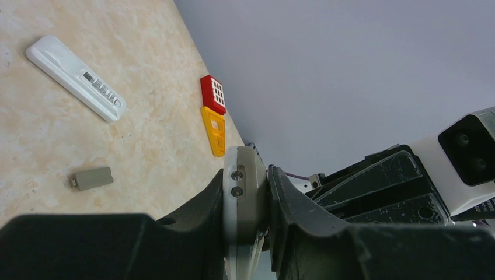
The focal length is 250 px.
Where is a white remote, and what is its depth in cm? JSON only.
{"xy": [48, 53], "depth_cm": 30.9}
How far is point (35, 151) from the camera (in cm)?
28.2
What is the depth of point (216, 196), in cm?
10.1
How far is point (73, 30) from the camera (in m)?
0.37
